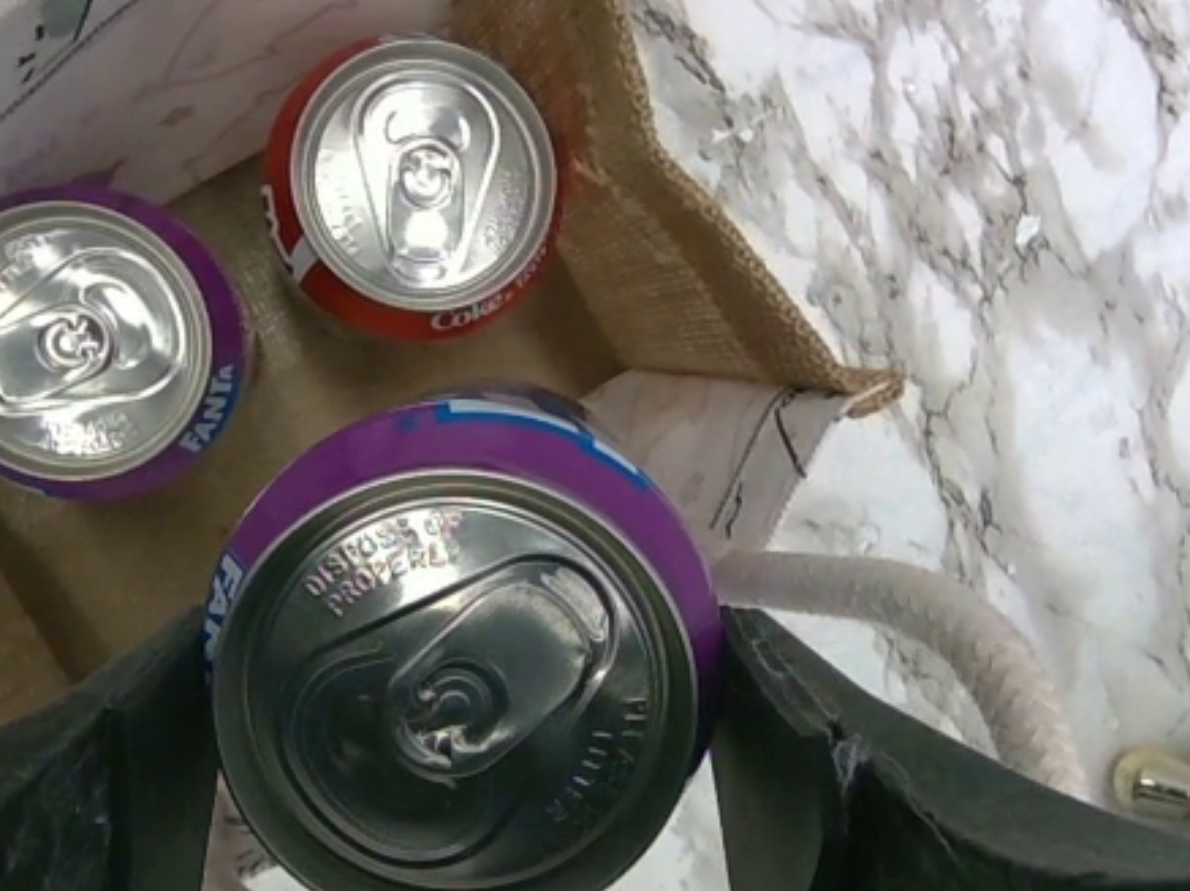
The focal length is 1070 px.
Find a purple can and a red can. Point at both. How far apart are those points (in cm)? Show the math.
Purple can: pixel (85, 330), depth ≈ 20.7 cm
Red can: pixel (411, 167), depth ≈ 21.6 cm
Difference in the image plane ≈ 7.1 cm
Depth difference = 21.6 - 20.7 = 0.9 cm
Distance = √(difference in the image plane² + depth difference²) = √(7.1² + 0.9²) = 7.2 cm
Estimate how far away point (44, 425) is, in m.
0.208
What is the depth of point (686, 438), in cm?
25.3
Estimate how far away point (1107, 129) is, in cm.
37.6
